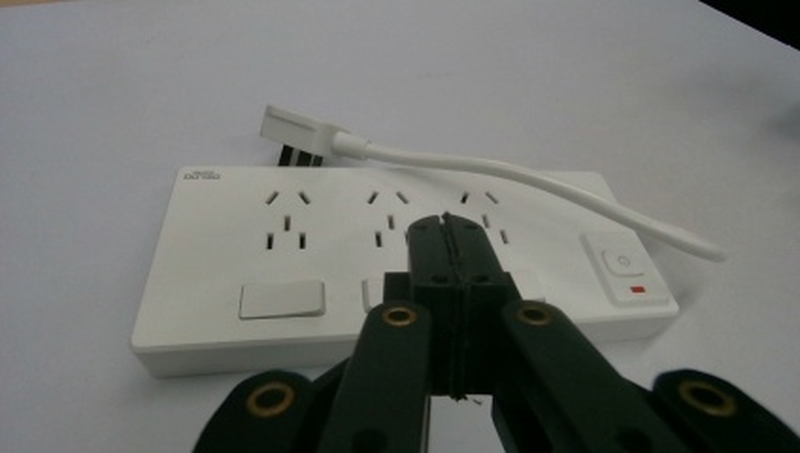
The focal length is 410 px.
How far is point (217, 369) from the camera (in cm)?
14.9
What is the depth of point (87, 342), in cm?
15.4
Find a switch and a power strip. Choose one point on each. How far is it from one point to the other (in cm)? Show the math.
Switch: at (293, 299), depth ≈ 14.9 cm
Power strip: at (282, 242), depth ≈ 16.5 cm
Offset across the image ≈ 2.2 cm
Depth offset = 16.5 - 14.9 = 1.6 cm
Straight-line distance = sqrt(offset across the image^2 + depth offset^2) = sqrt(2.2^2 + 1.6^2) = 2.7 cm
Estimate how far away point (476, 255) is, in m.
0.089
